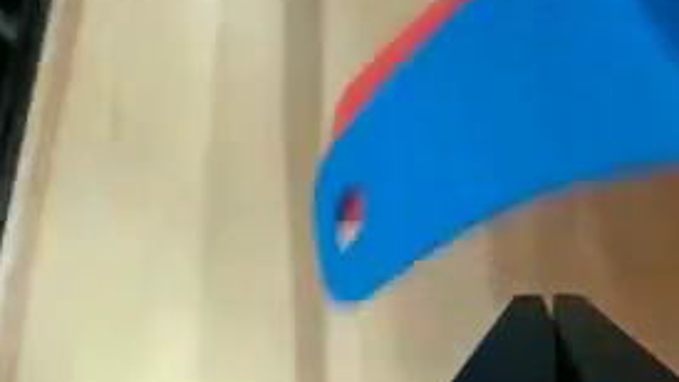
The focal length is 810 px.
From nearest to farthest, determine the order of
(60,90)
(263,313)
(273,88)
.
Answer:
1. (263,313)
2. (273,88)
3. (60,90)

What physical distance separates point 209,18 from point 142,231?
76 millimetres

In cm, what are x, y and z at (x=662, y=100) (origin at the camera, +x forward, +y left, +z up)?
(9.1, -3.8, 1.1)

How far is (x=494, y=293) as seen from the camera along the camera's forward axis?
16.5 cm

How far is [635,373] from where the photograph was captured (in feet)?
0.252

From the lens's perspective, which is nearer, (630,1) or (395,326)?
(630,1)

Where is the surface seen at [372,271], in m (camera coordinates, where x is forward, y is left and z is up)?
(0.119, -0.005, -0.012)

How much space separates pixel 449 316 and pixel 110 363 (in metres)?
0.111

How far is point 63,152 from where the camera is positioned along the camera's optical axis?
301mm

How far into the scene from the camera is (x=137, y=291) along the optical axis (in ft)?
0.795

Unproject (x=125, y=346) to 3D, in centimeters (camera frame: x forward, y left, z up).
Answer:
(23.6, 5.9, -4.3)

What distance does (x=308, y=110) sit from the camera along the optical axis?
0.743ft

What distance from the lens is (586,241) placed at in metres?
0.157

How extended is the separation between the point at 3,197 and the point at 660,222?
246mm

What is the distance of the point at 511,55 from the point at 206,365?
132 millimetres

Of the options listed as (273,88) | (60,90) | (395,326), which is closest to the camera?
(395,326)

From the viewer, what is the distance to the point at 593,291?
5.96 inches

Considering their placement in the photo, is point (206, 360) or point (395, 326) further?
point (206, 360)

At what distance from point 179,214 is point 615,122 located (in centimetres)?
17.0

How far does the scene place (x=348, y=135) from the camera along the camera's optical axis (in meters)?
0.132

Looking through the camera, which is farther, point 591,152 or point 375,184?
point 375,184

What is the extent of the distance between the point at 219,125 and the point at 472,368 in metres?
0.181

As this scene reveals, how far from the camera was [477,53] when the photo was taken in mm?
116
